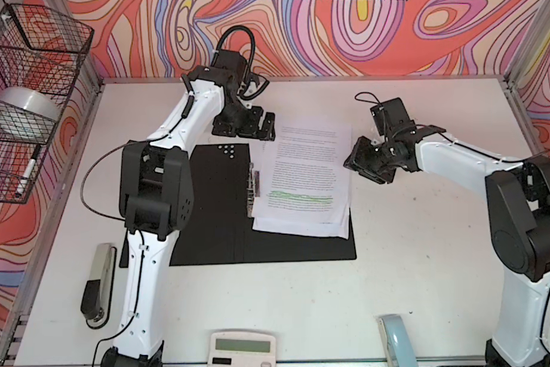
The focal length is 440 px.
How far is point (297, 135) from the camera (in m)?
1.115
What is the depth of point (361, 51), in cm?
121.8
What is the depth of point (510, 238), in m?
0.542
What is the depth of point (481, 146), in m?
1.100
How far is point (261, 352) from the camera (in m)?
0.765
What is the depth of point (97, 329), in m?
0.814
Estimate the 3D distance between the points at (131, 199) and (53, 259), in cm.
41.3
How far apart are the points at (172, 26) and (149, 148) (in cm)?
59.9
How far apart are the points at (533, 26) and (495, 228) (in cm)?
80.0
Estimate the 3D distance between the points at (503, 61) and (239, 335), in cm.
101.9
